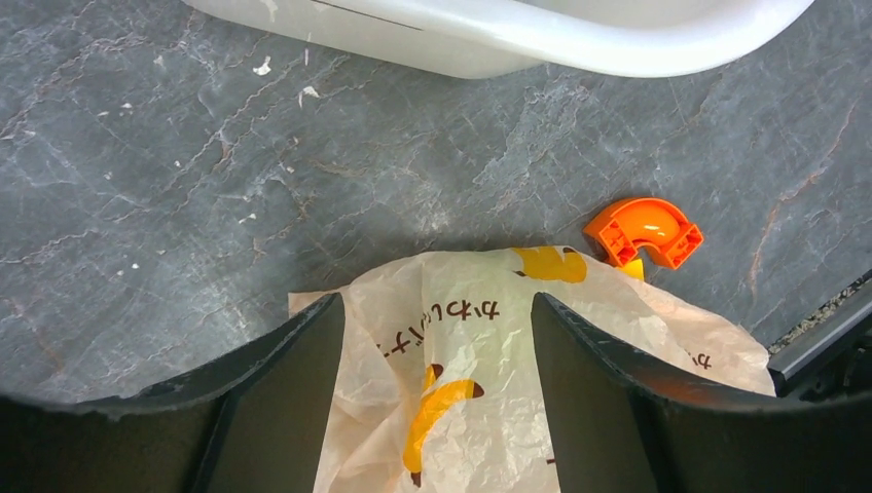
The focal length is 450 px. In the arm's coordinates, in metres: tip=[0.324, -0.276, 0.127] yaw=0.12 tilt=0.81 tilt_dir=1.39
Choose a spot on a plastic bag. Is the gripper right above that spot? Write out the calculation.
Plastic bag: pixel (437, 423)
Spot straight below the gripper: (397, 272)
Error right in the picture: about 0.008 m
Error up in the picture: about -0.057 m
Picture right, in the arm's axes = (cos(yaw), sin(yaw)) = (cos(0.12), sin(0.12)) = (0.993, 0.120)
Picture up, in the arm's axes = (-sin(yaw), cos(yaw)) = (-0.120, 0.993)
Move = error right * picture right + error up * picture up = 0.008 * (0.993, 0.120) + (-0.057) * (-0.120, 0.993) = (0.015, -0.056) m
Goal = tip + move = (0.324, -0.276) + (0.015, -0.056) = (0.339, -0.332) m
Length of the move = sqrt(0.015^2 + (-0.056)^2) = 0.058 m
Lined up (within 0.02 m)? 0.058 >= 0.02, so no
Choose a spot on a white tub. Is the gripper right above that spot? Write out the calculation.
White tub: pixel (462, 38)
Spot straight below the gripper: (397, 272)
Error right in the picture: about 0.000 m
Error up in the picture: about 0.077 m
Picture right, in the arm's axes = (cos(yaw), sin(yaw)) = (cos(0.12), sin(0.12)) = (0.993, 0.120)
Picture up, in the arm's axes = (-sin(yaw), cos(yaw)) = (-0.120, 0.993)
Move = error right * picture right + error up * picture up = 0.000 * (0.993, 0.120) + 0.077 * (-0.120, 0.993) = (-0.009, 0.076) m
Goal = tip + move = (0.324, -0.276) + (-0.009, 0.076) = (0.315, -0.200) m
Length of the move = sqrt((-0.009)^2 + 0.076^2) = 0.077 m
Lined up (within 0.02 m)? 0.077 >= 0.02, so no
